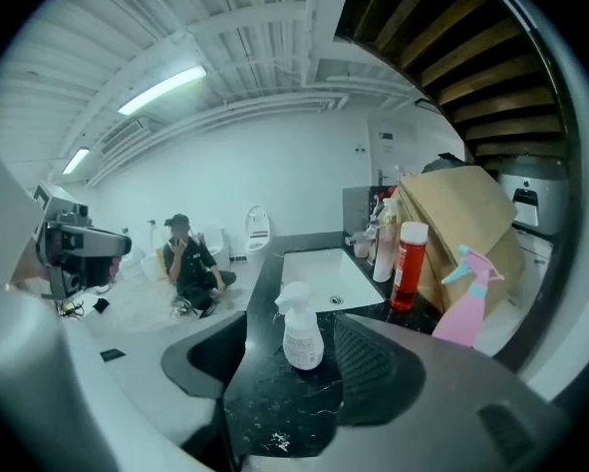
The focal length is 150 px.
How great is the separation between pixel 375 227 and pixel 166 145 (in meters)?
3.623

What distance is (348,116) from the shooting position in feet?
7.287

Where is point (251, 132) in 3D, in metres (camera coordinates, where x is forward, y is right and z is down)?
(2.236, -0.735, -1.795)

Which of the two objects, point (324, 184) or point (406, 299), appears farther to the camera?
point (324, 184)

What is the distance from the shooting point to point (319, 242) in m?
0.873

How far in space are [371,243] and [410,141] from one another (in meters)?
3.419

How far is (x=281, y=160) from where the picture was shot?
7.912 ft

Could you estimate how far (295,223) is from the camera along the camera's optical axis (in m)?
2.725

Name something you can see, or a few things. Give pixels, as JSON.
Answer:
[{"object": "black bench", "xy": [270, 418]}]

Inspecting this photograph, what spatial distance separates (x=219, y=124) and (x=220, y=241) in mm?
2032

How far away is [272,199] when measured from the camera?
2.581m

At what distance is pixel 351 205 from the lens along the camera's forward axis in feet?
3.890

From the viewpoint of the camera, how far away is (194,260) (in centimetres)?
144.9

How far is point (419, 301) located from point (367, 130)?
3103 millimetres

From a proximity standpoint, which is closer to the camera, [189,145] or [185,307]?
[185,307]

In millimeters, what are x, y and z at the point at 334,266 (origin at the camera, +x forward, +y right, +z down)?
(684, 188, 146)

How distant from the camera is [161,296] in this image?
1711 mm

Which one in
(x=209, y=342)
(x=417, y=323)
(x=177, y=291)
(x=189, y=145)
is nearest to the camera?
(x=209, y=342)
